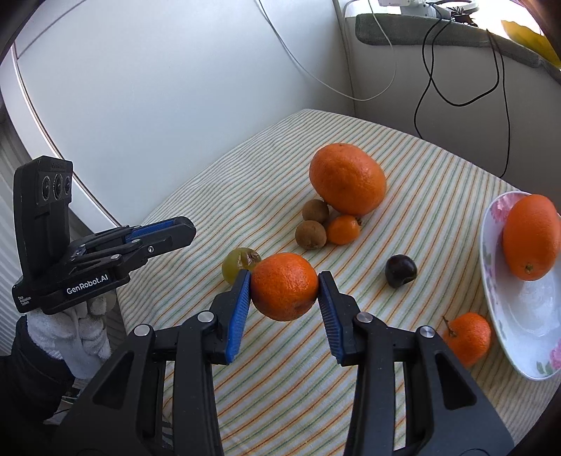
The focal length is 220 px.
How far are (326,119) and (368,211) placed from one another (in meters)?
0.236

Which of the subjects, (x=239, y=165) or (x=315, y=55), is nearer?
(x=239, y=165)

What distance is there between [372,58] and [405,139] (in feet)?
0.949

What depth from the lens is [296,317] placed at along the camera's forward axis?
106 mm

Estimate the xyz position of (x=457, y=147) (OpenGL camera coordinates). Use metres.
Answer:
(0.392, 0.167, -0.343)

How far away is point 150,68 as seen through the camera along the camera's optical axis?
208mm

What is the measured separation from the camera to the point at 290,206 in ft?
0.750

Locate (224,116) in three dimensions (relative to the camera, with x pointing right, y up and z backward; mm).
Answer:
(-98, 182, -330)

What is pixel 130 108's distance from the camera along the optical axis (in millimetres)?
223

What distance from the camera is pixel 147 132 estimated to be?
0.260 metres

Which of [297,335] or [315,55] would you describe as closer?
[297,335]

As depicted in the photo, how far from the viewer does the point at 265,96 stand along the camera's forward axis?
35.7 centimetres

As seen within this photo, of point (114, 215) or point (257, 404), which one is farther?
point (114, 215)

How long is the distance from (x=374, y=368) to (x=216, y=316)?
0.195ft

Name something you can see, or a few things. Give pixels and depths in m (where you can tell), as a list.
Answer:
- green grape-like fruit (238, 265)
- dark plum-like fruit (400, 271): 0.135 m
- white floral plate (526, 316)
- small tangerine (343, 230): 0.175 m
- mandarin (284, 286): 0.099 m

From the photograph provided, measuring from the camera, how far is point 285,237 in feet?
0.671

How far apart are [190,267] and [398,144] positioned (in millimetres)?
296

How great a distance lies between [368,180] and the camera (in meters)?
0.156
